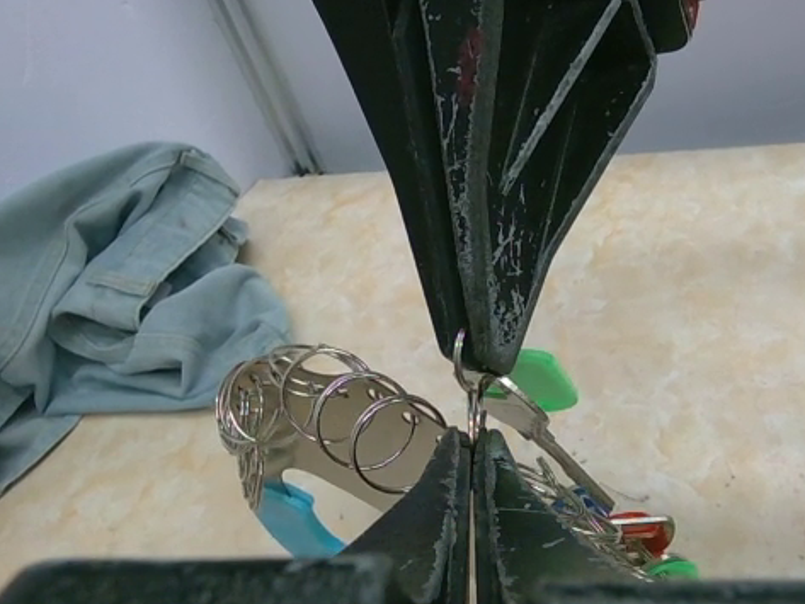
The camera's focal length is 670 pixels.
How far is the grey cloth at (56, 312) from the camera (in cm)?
48.7
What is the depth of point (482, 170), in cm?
12.0
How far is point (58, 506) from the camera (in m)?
0.45
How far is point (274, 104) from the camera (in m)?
0.77
